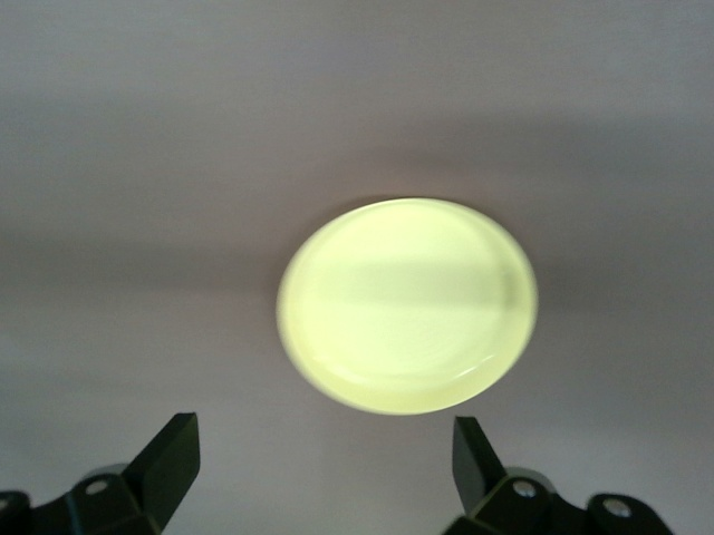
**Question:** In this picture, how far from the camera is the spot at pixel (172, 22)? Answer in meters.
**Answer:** about 0.255 m

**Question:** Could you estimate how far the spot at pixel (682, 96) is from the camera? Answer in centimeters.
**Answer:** about 26.2 cm

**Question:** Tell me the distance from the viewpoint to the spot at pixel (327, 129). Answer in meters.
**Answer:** about 0.277 m

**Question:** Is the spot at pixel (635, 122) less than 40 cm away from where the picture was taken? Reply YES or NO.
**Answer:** YES

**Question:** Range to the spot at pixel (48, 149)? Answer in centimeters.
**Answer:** about 28.8 cm

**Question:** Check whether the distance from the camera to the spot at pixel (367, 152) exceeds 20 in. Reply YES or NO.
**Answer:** NO

